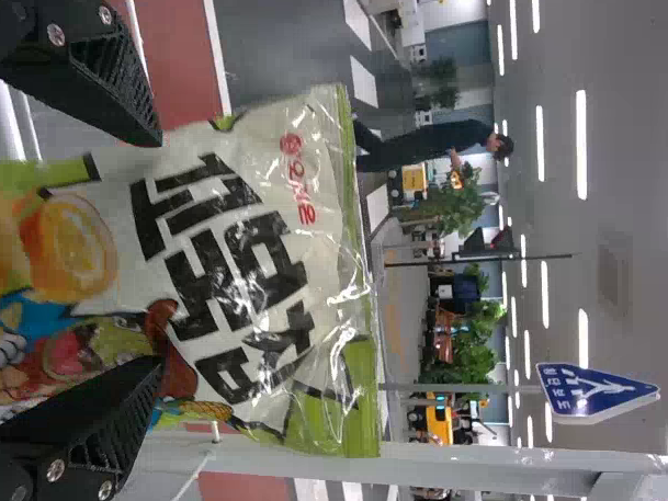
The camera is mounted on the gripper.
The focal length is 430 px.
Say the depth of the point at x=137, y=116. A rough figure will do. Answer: approximately 14cm
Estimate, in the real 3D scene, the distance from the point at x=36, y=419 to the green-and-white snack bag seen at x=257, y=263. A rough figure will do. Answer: approximately 9cm
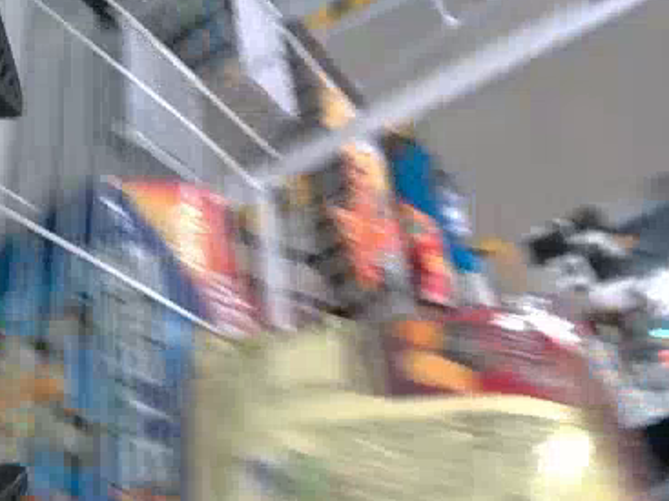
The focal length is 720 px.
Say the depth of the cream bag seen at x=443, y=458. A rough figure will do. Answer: approximately 35cm
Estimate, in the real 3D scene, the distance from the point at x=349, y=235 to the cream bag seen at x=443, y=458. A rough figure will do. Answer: approximately 89cm
